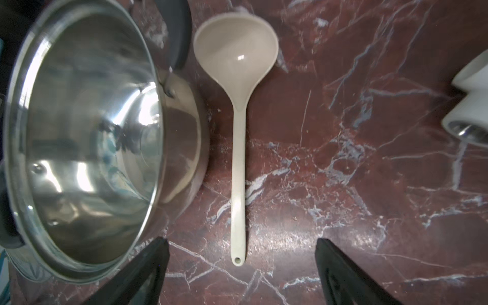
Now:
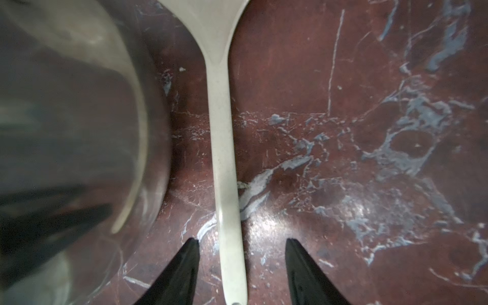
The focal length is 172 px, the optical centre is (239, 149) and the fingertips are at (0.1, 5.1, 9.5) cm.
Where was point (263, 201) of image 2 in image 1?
[260, 194]
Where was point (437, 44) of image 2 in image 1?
[357, 114]
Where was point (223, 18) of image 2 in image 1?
[245, 87]
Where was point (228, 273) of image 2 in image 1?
[234, 236]
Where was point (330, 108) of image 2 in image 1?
[301, 142]
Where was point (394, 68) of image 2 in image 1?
[335, 124]
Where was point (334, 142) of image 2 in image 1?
[302, 161]
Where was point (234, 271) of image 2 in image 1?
[238, 235]
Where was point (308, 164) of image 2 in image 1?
[287, 173]
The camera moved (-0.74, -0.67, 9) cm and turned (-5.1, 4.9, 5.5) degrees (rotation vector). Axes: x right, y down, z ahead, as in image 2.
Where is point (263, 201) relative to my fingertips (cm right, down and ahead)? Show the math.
Same point in image 1: (260, 194)
Lens distortion: small
Corrected for the turn = (260, 194) rotated by (5.1, -4.9, -5.5) degrees = (248, 176)
Shift in y = 176 - 201 = -25 px
Pixels from centre = 176 - 149 = 27 px
Depth = (focal length * move down - pixels from centre * move ahead) / shift = (172 * (-0.67) - 27 * 9) / (-25) = (-115.24 - 243) / (-25) = -358.24 / (-25) = 14.3 cm
Right of the camera ≈ 2.0 cm
Down from the camera ≈ 4.0 cm
Offset = (right, down, depth) - fingertips = (2.0, 4.0, 14.3) - (0.1, 5.1, 9.5) = (1.9, -1.1, 4.8) cm
Would closing now pinch that exact spot? no
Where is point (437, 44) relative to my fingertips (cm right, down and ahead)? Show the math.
Same point in image 1: (357, 114)
Lens distortion: small
Corrected for the turn = (357, 114) rotated by (5.1, -4.9, -5.5) degrees = (335, 90)
Shift in x = 335 - 437 = -102 px
Pixels from centre = 335 - 239 = 96 px
Depth = (focal length * move right - pixels from centre * move ahead) / shift = (172 * (-0.74) - 96 * 9) / (-102) = (-127.28 - 864) / (-102) = -991.28 / (-102) = 9.7 cm
Right of the camera ≈ 11.3 cm
Down from the camera ≈ -5.6 cm
Offset = (right, down, depth) - fingertips = (11.3, -5.6, 9.7) - (0.1, 5.1, 9.5) = (11.2, -10.7, 0.2) cm
Would closing now pinch that exact spot? no
